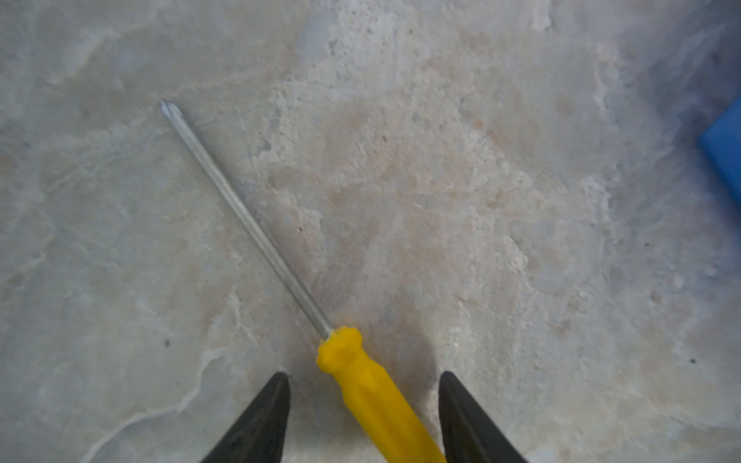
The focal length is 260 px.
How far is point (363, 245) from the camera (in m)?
0.10
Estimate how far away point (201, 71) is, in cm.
9.4
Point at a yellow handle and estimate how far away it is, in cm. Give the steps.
Position in the image: (379, 407)
Edge pixels: (356, 419), (399, 390)
Apparent span = sqrt((399 - 356)^2 + (419 - 390)^2) = 52 px
True span: about 1.7 cm
Distance from the camera = focal length * true span / apparent span = 260 * 1.7 / 52 = 8.5 cm
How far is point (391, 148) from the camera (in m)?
0.10
